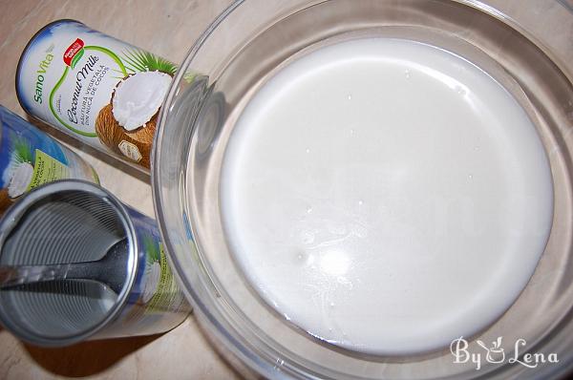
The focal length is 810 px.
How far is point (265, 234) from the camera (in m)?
0.58
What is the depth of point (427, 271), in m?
0.56
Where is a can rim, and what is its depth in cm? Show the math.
Position in the image: (28, 49)
Edges: (16, 97), (60, 18)
Size in pixels = √((60 − 16)² + (97 − 18)²) = 90 px
Real size ≈ 6.5 cm
Distance from the camera = focal length × real size ÷ size in pixels = 810 × 6.5 ÷ 90 = 58.5 cm
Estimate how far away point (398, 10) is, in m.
0.62
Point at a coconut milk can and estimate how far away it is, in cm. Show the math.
Position in the image: (95, 87)
Edges: (24, 51), (156, 121)
Size in pixels = √((156 − 24)² + (121 − 51)²) = 149 px
Real size ≈ 10.6 cm
Distance from the camera = focal length × real size ÷ size in pixels = 810 × 10.6 ÷ 149 = 57.6 cm
